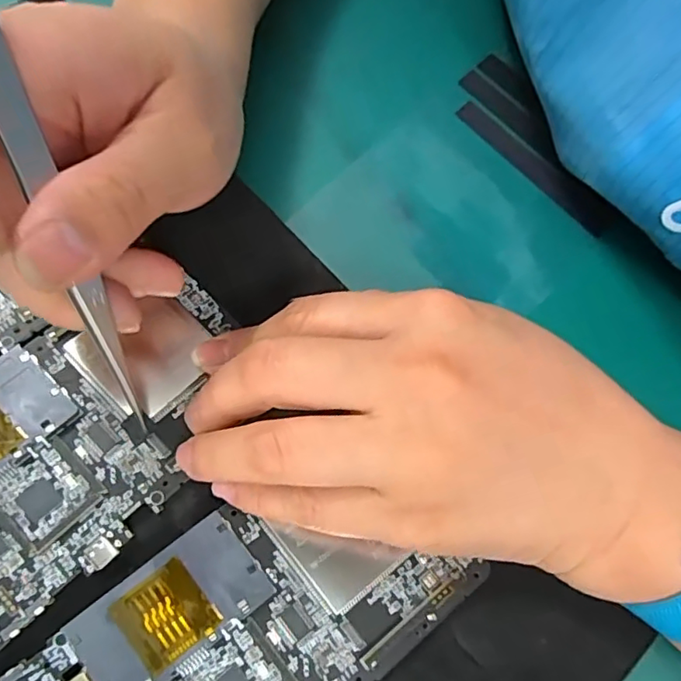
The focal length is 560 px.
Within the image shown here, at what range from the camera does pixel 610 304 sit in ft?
0.791

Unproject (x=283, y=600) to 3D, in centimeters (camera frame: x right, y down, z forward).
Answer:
(-1.8, 8.3, 17.1)

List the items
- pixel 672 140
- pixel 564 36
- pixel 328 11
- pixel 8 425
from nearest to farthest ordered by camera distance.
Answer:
pixel 8 425, pixel 672 140, pixel 564 36, pixel 328 11

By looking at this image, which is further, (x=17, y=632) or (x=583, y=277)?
(x=583, y=277)

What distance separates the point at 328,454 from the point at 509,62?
21.0 centimetres

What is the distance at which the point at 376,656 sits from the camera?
0.168 m

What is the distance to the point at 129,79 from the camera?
146mm

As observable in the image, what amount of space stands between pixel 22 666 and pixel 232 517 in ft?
0.245

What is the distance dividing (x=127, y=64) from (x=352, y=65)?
0.138 metres

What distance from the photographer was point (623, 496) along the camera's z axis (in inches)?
6.13

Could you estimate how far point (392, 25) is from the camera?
0.270 metres

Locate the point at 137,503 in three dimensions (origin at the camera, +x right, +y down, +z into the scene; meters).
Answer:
(-0.067, 0.054, 0.176)

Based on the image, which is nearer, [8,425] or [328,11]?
[8,425]

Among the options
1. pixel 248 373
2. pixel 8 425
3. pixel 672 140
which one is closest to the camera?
pixel 248 373

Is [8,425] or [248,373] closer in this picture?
[248,373]

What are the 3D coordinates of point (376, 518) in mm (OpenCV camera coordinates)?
(10, 50, 152)

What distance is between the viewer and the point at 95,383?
0.619ft

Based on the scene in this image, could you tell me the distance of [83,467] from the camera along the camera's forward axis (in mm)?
177

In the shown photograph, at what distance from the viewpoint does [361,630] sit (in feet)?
0.564

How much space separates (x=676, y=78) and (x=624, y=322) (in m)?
0.087

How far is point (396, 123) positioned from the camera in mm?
257

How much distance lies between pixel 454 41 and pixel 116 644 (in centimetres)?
27.6

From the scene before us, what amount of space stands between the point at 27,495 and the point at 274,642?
9.2 centimetres
